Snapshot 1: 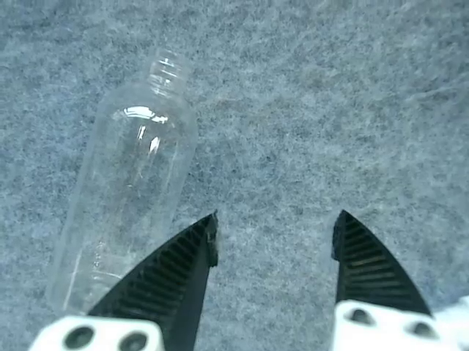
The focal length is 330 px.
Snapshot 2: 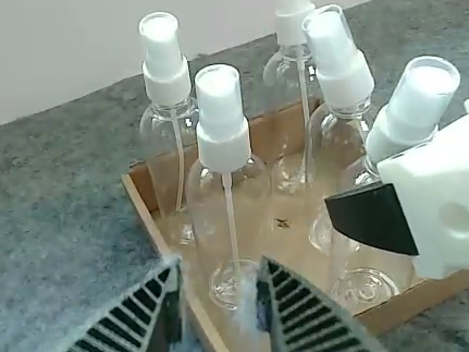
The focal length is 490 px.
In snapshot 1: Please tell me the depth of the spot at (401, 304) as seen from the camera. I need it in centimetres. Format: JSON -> {"result_cm": 7.9}
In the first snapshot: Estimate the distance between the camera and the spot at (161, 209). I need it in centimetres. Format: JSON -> {"result_cm": 15.9}
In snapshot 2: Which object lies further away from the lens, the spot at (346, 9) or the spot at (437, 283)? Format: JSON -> {"result": "spot at (346, 9)"}
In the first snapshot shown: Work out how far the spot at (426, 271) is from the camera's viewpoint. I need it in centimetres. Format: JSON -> {"result_cm": 14.7}
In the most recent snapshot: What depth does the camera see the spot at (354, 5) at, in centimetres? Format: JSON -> {"result_cm": 53.9}
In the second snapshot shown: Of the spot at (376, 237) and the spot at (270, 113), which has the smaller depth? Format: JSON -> {"result": "spot at (376, 237)"}
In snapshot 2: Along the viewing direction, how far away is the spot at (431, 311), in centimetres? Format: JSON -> {"result_cm": 26.4}
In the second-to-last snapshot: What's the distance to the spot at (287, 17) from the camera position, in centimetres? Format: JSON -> {"result_cm": 14.5}
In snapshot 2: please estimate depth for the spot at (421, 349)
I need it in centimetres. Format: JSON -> {"result_cm": 24.8}
